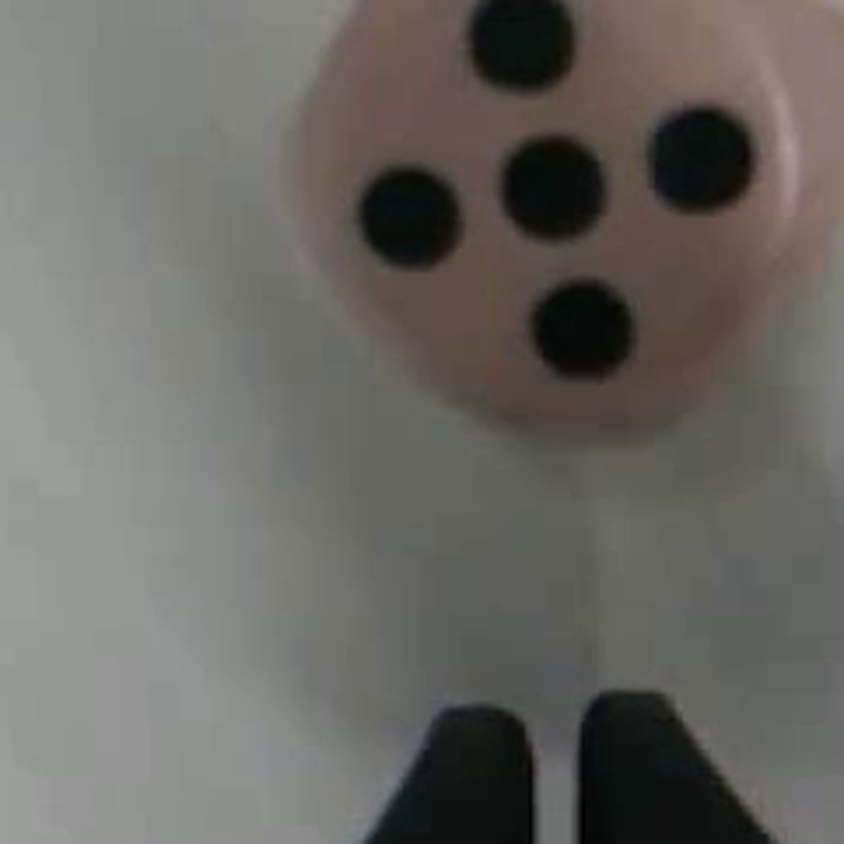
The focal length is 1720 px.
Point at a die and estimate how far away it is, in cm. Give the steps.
Position in the image: (593, 120)
Edges: (362, 3), (782, 282)
Size in pixels = √((782 - 362)² + (282 - 3)²) = 504 px
True size ≈ 2.9 cm
Depth = focal length · true size / size in pixels = 1720 · 2.9 / 504 = 9.9 cm
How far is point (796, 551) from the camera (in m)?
0.13
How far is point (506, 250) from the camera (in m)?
0.10
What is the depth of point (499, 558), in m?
0.14
